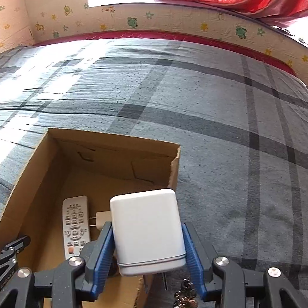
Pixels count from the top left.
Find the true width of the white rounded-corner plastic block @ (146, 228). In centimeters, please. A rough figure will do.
roughly 4 centimeters
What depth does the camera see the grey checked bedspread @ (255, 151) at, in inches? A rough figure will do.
Roughly 14 inches.
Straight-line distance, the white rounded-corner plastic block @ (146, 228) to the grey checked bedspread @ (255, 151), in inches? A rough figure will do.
The distance is about 14 inches.
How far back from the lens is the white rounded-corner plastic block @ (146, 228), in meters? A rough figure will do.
Maybe 0.10 meters.
